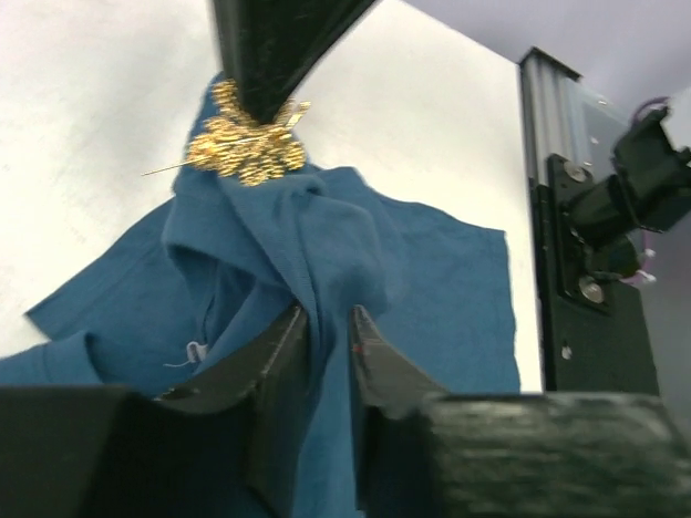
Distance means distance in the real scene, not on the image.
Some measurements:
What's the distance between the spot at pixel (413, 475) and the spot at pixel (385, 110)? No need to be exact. About 45 centimetres.
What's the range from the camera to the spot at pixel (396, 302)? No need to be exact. About 34 centimetres.
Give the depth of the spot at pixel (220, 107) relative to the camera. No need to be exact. About 14 centimetres.
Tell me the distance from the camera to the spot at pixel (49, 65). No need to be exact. About 31 centimetres.
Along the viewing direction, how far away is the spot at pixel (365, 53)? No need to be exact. About 47 centimetres.
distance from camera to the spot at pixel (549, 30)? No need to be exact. About 61 centimetres.
